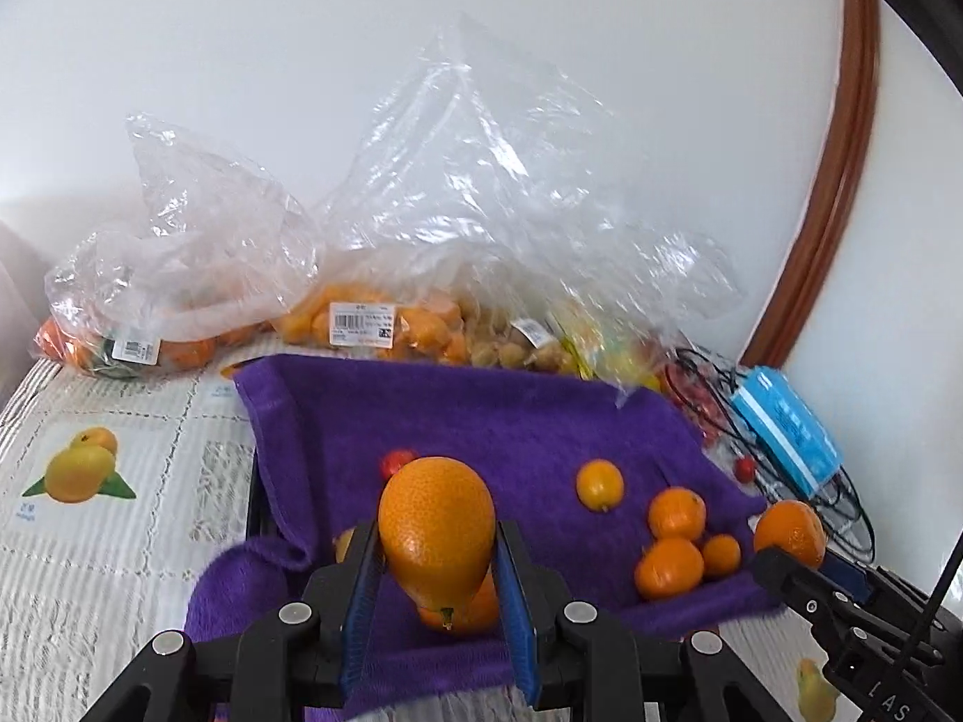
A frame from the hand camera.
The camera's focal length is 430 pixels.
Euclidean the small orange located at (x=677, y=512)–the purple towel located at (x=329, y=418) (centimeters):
24
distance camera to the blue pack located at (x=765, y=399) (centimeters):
38
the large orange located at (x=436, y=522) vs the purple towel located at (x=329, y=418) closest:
large orange
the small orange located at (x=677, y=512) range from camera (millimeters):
249
